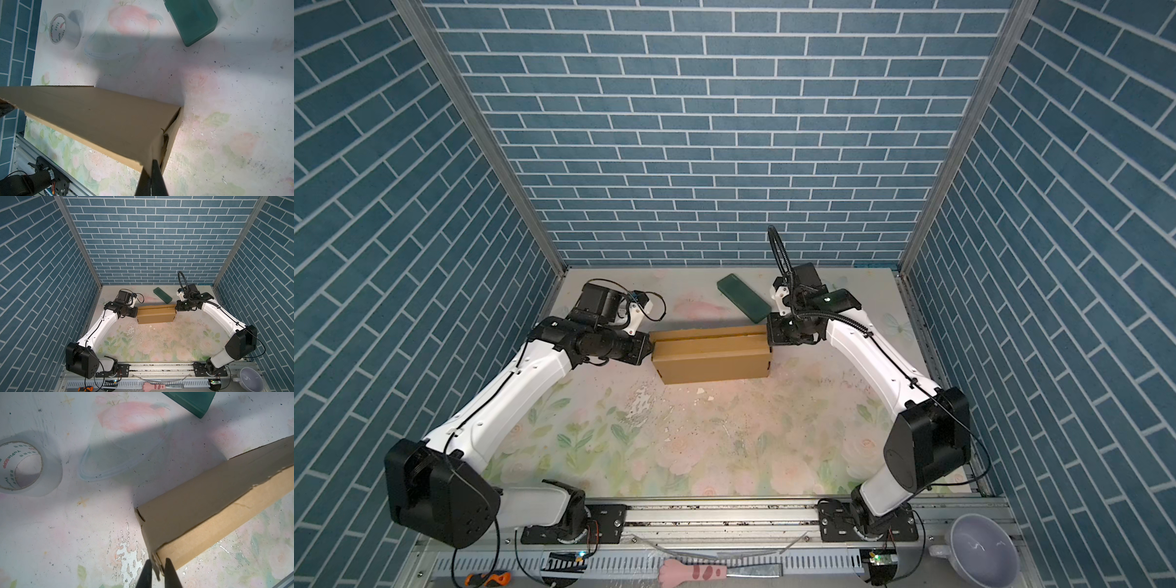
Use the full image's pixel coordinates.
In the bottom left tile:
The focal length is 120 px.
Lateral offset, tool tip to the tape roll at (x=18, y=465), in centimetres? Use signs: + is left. 27.6
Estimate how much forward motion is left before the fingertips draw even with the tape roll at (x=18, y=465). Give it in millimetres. 180
